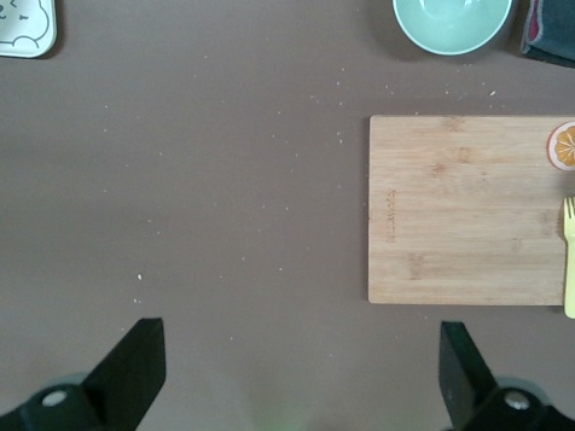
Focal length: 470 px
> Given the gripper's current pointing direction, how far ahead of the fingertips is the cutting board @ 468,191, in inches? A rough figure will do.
Looks like 15 inches.
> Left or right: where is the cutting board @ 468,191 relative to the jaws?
Pretty sure it's right.
